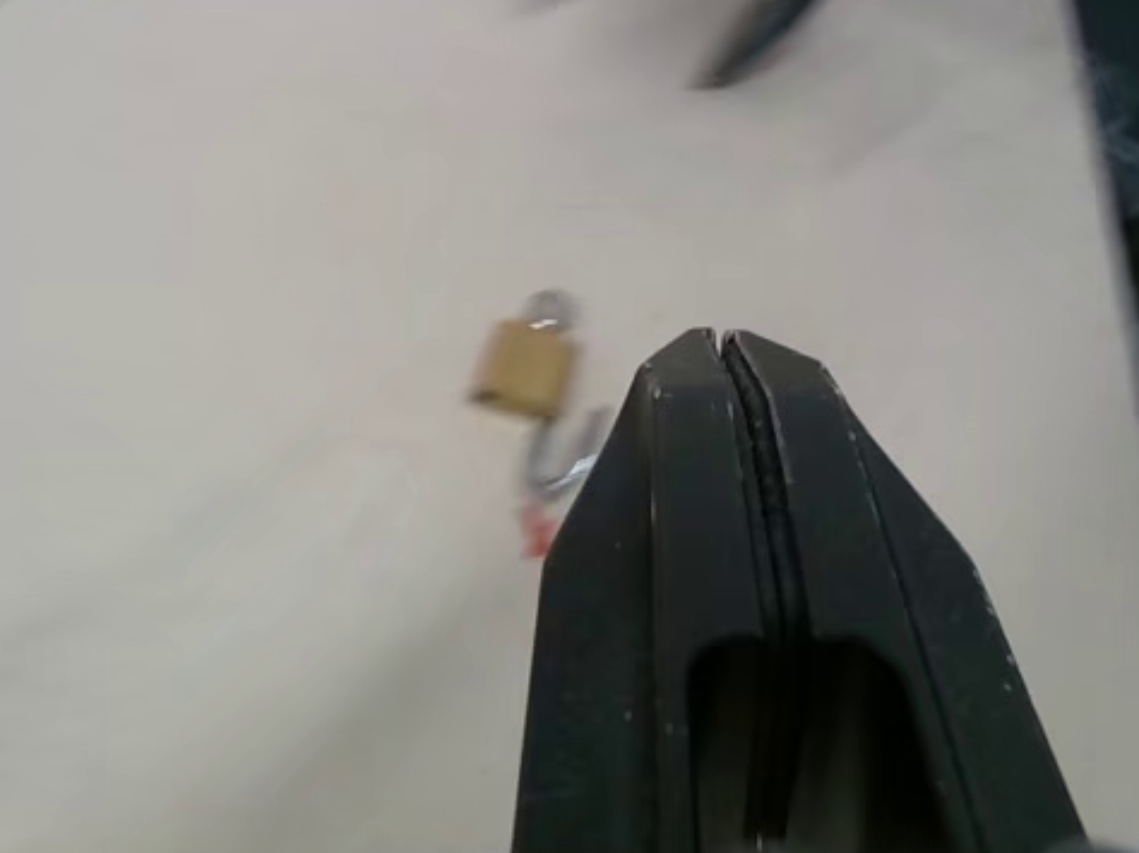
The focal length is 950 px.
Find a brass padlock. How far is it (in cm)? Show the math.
Pixel: (529, 354)
Edge pixels: (489, 341), (573, 362)
Apparent size = sqrt((573 - 489)^2 + (362 - 341)^2) = 87 px
Actual size: about 2.3 cm
Distance = focal length * actual size / apparent size = 950 * 2.3 / 87 = 25.1 cm
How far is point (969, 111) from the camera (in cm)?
35.3
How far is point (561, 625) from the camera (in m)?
0.063
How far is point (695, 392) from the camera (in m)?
0.077
